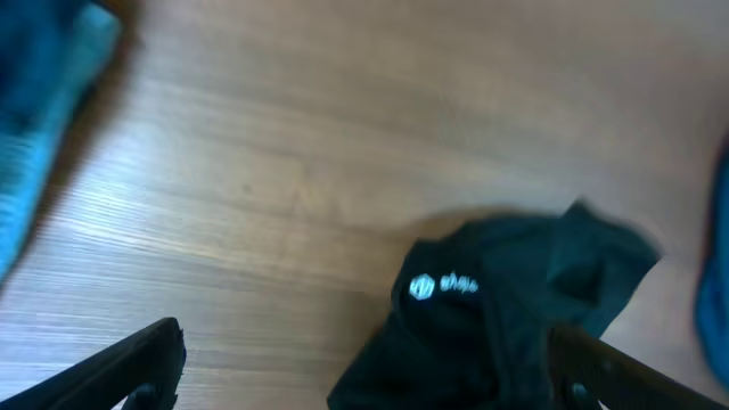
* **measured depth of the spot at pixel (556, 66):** 41.8 cm
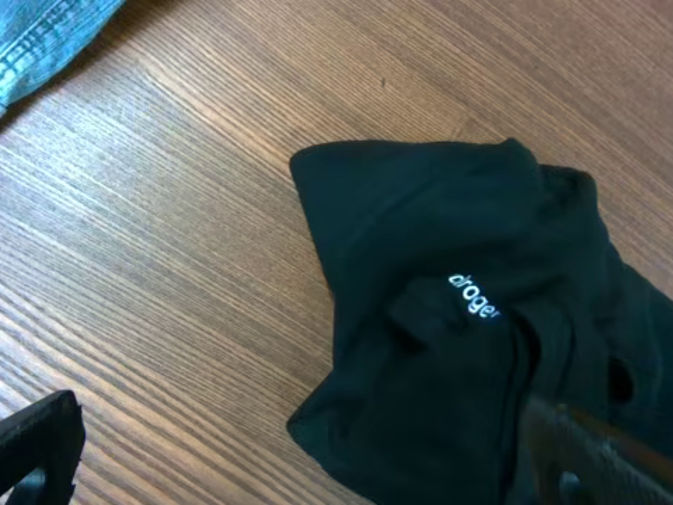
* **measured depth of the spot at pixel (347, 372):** 22.8 cm
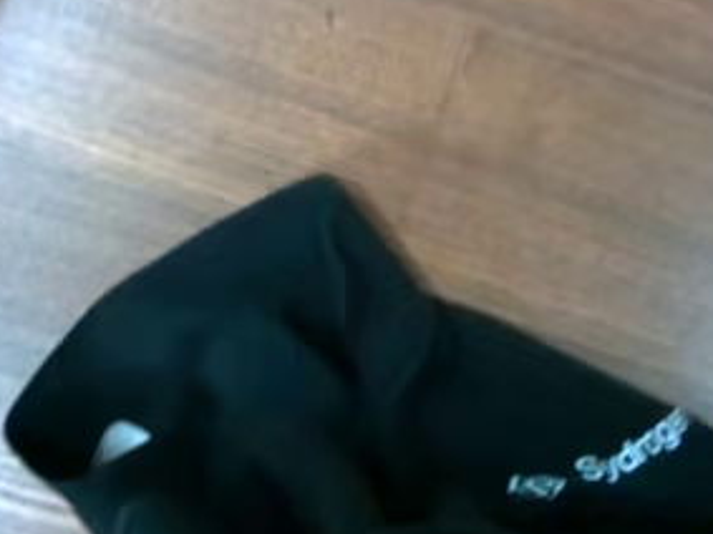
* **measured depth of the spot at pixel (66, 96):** 31.1 cm
